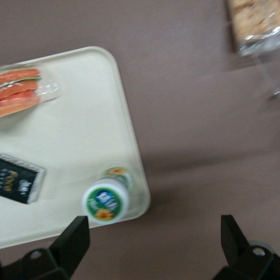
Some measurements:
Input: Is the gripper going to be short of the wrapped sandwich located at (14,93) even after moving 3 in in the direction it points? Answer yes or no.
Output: Yes
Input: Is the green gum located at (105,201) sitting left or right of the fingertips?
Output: From what I can see, left.
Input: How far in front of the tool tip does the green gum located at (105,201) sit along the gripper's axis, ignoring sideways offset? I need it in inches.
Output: Still 4.5 in.
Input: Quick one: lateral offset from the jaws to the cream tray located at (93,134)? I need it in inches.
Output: 4.3 in to the left, roughly.
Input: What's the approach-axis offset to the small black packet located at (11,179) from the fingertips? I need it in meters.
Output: Around 0.163 m to go.
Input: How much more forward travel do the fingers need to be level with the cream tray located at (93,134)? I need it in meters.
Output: 0.195 m or so.
